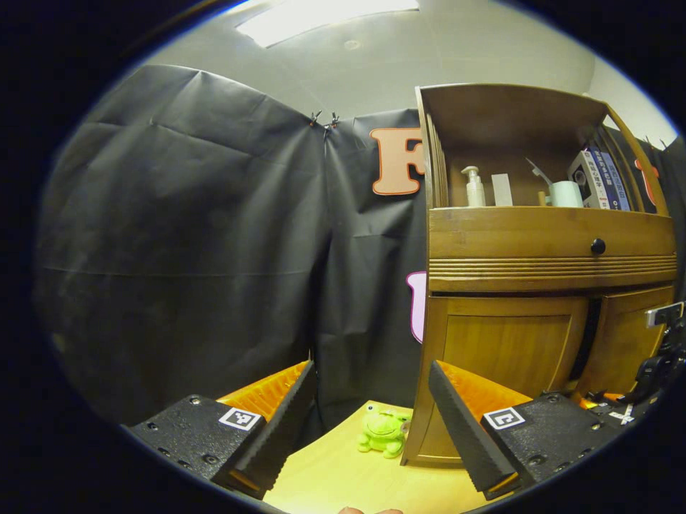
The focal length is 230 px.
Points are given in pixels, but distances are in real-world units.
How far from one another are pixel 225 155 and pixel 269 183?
0.163 metres

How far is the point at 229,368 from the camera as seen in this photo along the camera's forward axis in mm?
400

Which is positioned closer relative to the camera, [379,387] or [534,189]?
[534,189]

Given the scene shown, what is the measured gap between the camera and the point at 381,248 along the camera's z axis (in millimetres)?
782

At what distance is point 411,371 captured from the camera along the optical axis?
708 mm

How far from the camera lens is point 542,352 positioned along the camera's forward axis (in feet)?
0.742

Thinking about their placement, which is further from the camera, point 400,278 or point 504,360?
point 400,278

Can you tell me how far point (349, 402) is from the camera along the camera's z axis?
2.363 ft

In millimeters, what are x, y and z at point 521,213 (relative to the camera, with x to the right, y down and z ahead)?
(264, -77, 261)

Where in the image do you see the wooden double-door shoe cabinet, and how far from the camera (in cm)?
[545, 250], 23.6 cm

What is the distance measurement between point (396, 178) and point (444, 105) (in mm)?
378

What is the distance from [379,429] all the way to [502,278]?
57.0 centimetres

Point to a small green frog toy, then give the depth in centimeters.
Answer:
(381, 432), 45.7 centimeters

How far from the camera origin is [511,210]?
0.270 metres

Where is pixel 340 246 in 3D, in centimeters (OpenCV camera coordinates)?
(-0.9, -4.1, 79.9)

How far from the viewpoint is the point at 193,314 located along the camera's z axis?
368mm

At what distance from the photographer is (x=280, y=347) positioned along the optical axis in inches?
20.78

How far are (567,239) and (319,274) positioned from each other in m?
0.680

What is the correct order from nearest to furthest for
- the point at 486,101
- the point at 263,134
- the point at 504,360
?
the point at 504,360 → the point at 486,101 → the point at 263,134
